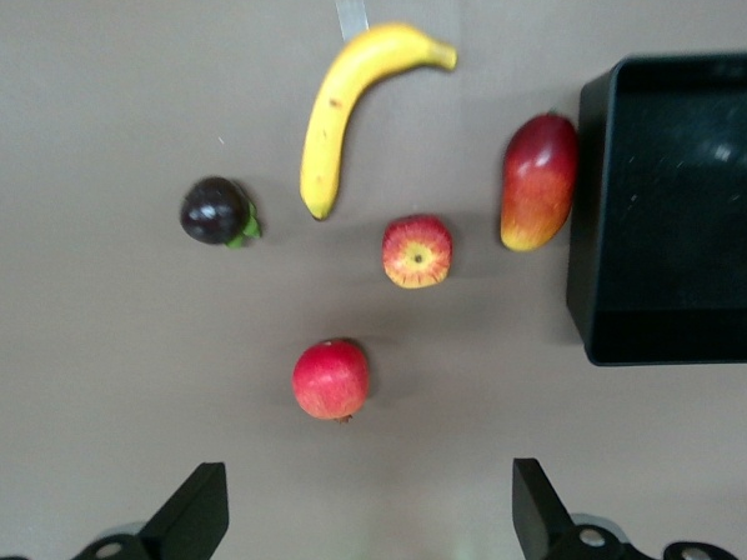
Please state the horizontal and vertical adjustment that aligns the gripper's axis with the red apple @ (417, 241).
right 22 mm / up 79 mm
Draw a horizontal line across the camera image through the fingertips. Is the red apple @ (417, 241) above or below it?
above
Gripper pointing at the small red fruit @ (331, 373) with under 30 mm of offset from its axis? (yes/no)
no
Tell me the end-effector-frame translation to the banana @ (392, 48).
right 1 mm / up 237 mm / forward 251 mm
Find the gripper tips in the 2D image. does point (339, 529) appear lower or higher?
lower
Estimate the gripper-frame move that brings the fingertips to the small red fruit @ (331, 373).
left 59 mm / down 45 mm / forward 297 mm
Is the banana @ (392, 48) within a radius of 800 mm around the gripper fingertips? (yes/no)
yes
